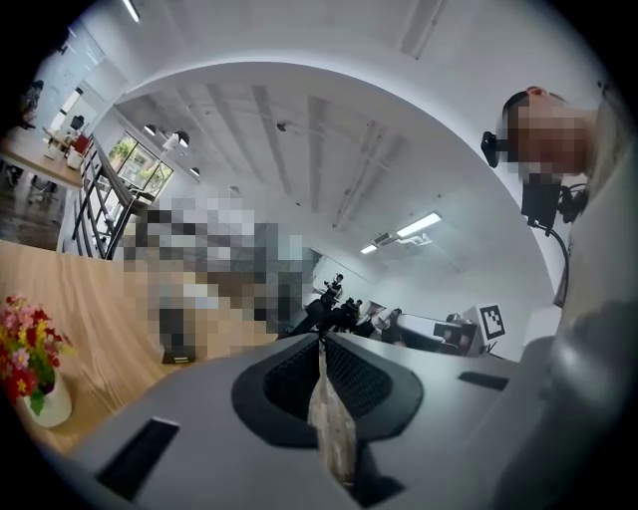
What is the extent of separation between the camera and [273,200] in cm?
569.0

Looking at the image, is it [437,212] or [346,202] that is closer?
[437,212]

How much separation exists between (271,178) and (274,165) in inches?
37.69

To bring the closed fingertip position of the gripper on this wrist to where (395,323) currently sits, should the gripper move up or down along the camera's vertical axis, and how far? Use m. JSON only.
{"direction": "down", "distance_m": 0.052}

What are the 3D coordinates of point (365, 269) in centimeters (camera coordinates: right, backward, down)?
(167.7, -559.5, 45.9)

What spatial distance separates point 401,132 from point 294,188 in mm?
4002

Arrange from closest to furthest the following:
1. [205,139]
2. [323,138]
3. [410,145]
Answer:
1. [410,145]
2. [323,138]
3. [205,139]

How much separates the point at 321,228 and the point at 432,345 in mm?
5926

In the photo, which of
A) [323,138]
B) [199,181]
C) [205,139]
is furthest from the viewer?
[199,181]

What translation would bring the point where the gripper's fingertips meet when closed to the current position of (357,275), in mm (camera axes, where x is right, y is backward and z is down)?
(1371, -5531, 637)

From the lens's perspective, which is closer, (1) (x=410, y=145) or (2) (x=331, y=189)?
(1) (x=410, y=145)

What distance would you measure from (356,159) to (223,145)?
14.933ft

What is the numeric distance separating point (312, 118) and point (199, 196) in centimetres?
539.4

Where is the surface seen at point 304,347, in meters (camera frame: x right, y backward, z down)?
(-0.011, -0.087, 0.057)

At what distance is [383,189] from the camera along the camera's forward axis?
9.360 ft

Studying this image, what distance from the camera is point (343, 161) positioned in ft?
9.312

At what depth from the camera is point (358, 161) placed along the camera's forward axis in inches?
103.12

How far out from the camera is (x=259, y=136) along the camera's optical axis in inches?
123.41

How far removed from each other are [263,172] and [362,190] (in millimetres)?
3648

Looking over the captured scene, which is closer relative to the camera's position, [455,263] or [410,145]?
[410,145]

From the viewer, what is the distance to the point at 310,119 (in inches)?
86.52

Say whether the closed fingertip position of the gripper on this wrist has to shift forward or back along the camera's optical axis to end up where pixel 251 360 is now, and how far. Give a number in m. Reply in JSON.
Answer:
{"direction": "back", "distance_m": 0.043}

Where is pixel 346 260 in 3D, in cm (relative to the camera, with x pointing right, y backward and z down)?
(97.1, -576.1, 11.9)

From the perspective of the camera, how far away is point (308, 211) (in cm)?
591.9

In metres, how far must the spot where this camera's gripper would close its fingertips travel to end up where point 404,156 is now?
2.741

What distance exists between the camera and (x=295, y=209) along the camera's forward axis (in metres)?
5.853

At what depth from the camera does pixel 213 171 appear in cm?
482.3
